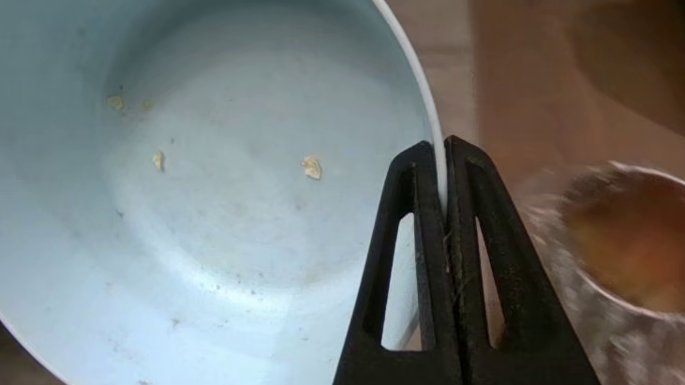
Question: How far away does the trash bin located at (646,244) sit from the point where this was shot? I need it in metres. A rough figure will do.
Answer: Depth: 0.70 metres.

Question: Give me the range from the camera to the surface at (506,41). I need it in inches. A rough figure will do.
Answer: About 53 inches from the camera.

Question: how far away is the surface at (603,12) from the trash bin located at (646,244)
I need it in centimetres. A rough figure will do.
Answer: Roughly 91 centimetres.

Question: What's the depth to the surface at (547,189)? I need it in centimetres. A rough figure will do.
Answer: Approximately 63 centimetres.

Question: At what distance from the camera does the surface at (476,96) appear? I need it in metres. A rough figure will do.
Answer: It's about 1.23 metres away.

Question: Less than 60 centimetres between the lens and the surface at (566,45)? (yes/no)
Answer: no

